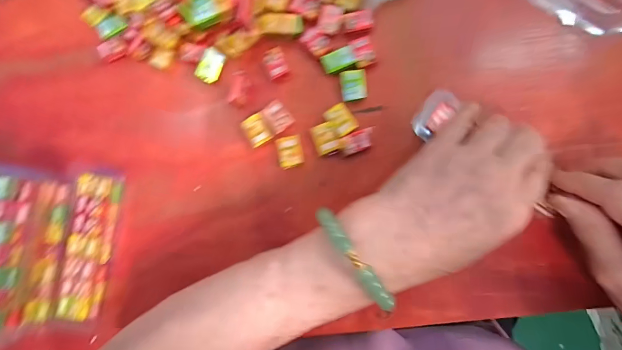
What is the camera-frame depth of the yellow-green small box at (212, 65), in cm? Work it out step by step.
Edge pixels: (218, 50), (202, 81)
True size parallel to the image plane ≈ 3.0 cm
Size in the image = sqrt((218 - 202)^2 + (81 - 50)^2) = 35 px
Focal length ≈ 300 px
Depth = focal length * true size / size in the image = 300 * 3.0 / 35 = 25.7 cm
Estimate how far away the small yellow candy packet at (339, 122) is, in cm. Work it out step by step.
Edge pixels: (331, 107), (350, 133)
True size parallel to the image plane ≈ 2.7 cm
Size in the image = sqrt((350 - 331)^2 + (133 - 107)^2) = 32 px
Depth = focal length * true size / size in the image = 300 * 2.7 / 32 = 25.3 cm
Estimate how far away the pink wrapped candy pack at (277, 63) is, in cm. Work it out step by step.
Edge pixels: (270, 48), (280, 78)
True size parallel to the image plane ≈ 2.7 cm
Size in the image = sqrt((280 - 270)^2 + (78 - 48)^2) = 32 px
Depth = focal length * true size / size in the image = 300 * 2.7 / 32 = 25.3 cm
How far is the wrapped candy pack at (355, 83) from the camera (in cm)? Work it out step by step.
Edge pixels: (353, 70), (353, 101)
True size parallel to the image plane ≈ 2.7 cm
Size in the image = 101 - 70 = 31 px
Depth = focal length * true size / size in the image = 300 * 2.7 / 31 = 26.1 cm
